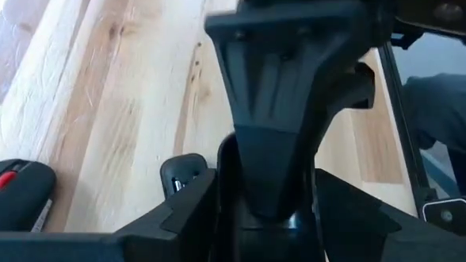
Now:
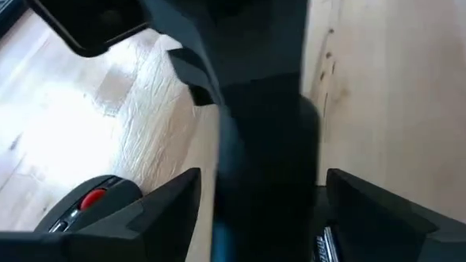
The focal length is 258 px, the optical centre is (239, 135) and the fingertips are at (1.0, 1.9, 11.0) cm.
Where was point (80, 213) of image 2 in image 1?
out of view
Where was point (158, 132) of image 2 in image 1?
[56, 119]
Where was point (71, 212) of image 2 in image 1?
out of view
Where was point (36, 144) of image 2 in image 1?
out of view
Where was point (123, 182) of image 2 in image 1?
[31, 164]
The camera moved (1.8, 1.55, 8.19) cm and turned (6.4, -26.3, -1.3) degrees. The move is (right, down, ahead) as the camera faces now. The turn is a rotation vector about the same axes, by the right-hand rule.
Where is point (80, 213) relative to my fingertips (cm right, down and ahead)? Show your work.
Same point in image 1: out of view, so can't triangulate
Depth ≈ 15.0 cm
Right of the camera ≈ -9.4 cm
Down from the camera ≈ 4.6 cm
Offset = (right, down, depth) − fingertips = (-9.4, 4.6, 15.0) − (1.0, 1.9, 11.0) = (-10.4, 2.7, 4.0) cm
Between the fingers? no
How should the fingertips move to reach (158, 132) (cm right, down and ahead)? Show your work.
Same point in image 1: (56, 119)
Lens distortion: small
Without the rotation = (56, 119) rotated by (-6.4, 26.3, 1.3) degrees = (198, 146)
Shift in x = 198 − 158 = 40 px
Pixels from centre = 198 − 239 = -41 px
Depth = (focal length × move right − pixels from centre × move ahead) ÷ shift = (258 × 1.8 − (-41) × 8.19) ÷ 40 = (464.4 − (-335.79)) ÷ 40 = 800.19 ÷ 40 = 20.0 cm
Right of the camera = (x − centre x) × depth ÷ focal length = (158 − 239) × 20.0 ÷ 258 = -6.3 cm
Down from the camera = (y − centre y) × depth ÷ focal length = (132 − 135) × 20.0 ÷ 258 = -0.2 cm
Offset = (right, down, depth) − fingertips = (-6.3, -0.2, 20.0) − (1.0, 1.9, 11.0) = (-7.3, -2.1, 9.0) cm
Between the fingers? no
